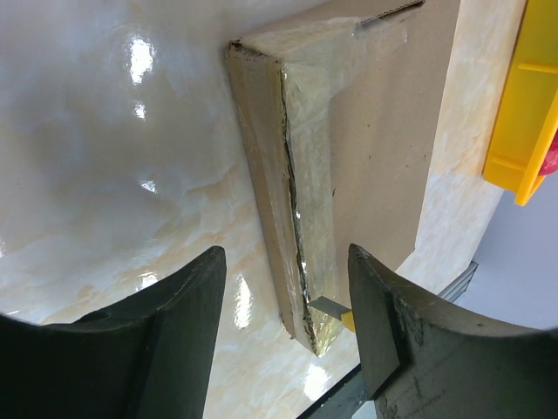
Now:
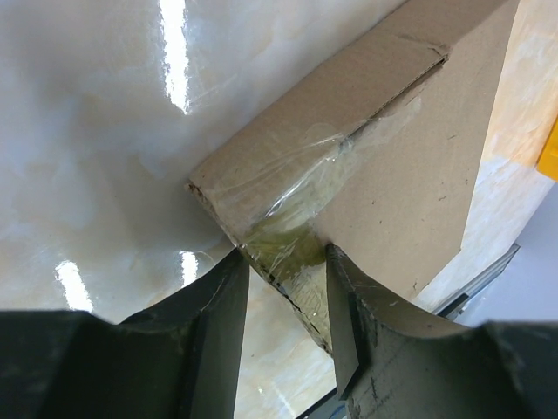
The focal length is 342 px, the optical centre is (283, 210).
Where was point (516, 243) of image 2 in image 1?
[474, 260]
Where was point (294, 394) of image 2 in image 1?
[280, 395]
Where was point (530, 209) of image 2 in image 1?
[483, 223]
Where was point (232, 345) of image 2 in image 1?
on the gripper
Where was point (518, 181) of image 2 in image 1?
[469, 187]
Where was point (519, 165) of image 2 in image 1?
[468, 170]
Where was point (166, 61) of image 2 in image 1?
out of view
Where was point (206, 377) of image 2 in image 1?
on the gripper
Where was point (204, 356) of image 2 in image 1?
on the gripper
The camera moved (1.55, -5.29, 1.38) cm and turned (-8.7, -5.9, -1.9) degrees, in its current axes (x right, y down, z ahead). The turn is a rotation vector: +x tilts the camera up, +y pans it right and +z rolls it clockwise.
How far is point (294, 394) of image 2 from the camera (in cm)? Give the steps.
Same point in image 1: (280, 395)
Lens distortion: small
Corrected for the turn = (280, 395) rotated by (8.7, 5.9, 1.9) degrees = (309, 333)
Disparity in y = 333 − 394 = -61 px
Pixels from centre = 333 − 210 = 123 px
Depth = (focal length × move down − pixels from centre × move ahead) ÷ disparity = (342 × (-5.29) − 123 × 1.38) ÷ (-61) = (-1809.18 − 169.74) ÷ (-61) = -1978.92 ÷ (-61) = 32.4 cm
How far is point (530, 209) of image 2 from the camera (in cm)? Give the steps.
Same point in image 1: (483, 223)
Lens distortion: small
Corrected for the turn = (483, 223) rotated by (8.7, 5.9, 1.9) degrees = (535, 178)
Disparity in y = 178 − 209 = -31 px
Pixels from centre = 178 − 210 = -32 px
Depth = (focal length × move down − pixels from centre × move ahead) ÷ disparity = (342 × (-5.29) − (-32) × 1.38) ÷ (-31) = (-1809.18 − (-44.16)) ÷ (-31) = -1765.02 ÷ (-31) = 56.9 cm
